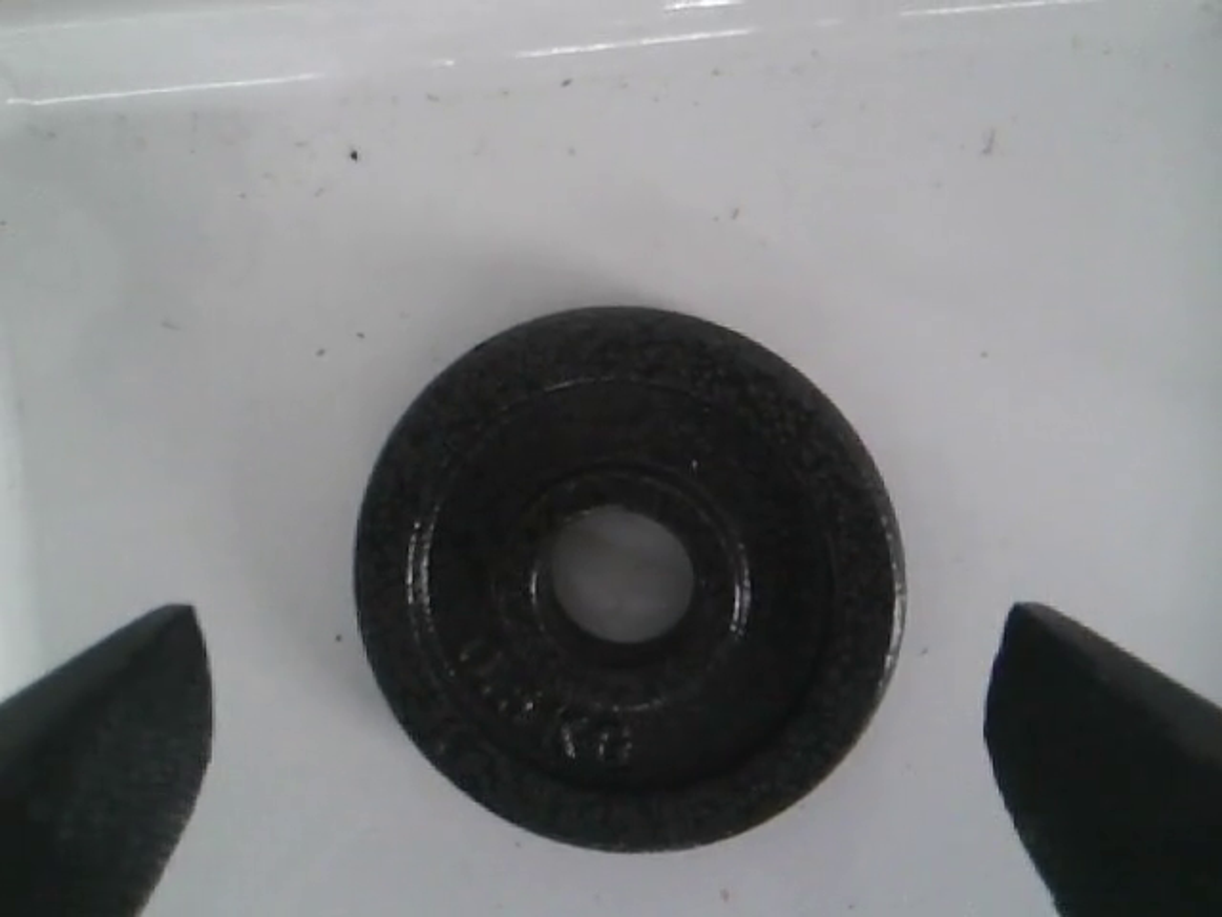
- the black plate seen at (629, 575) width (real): 9.2 cm.
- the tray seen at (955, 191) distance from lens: 15.8 cm.
